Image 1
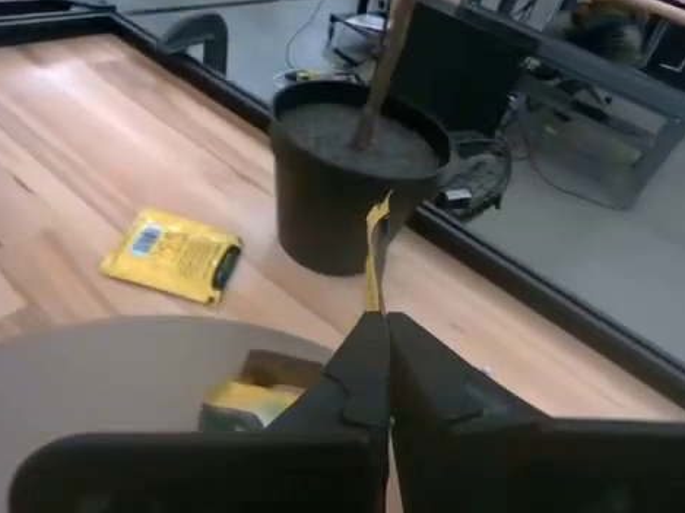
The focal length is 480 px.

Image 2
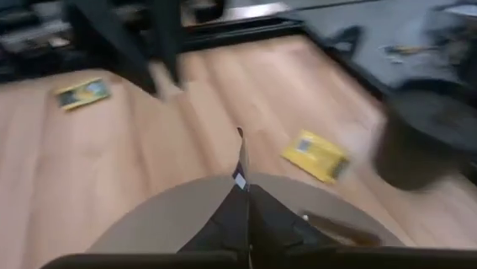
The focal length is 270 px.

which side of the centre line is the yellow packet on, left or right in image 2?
Right.
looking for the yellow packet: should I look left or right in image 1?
Left.
